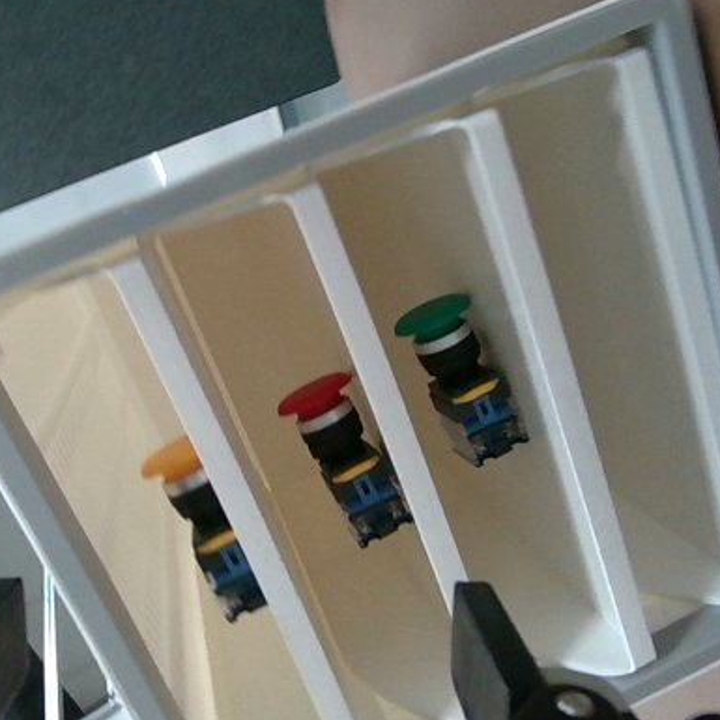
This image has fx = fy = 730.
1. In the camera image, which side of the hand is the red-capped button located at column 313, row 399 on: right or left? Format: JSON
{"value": "right"}
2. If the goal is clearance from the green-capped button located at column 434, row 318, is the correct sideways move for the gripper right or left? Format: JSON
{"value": "left"}
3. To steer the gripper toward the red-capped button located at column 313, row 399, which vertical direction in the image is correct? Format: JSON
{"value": "up"}
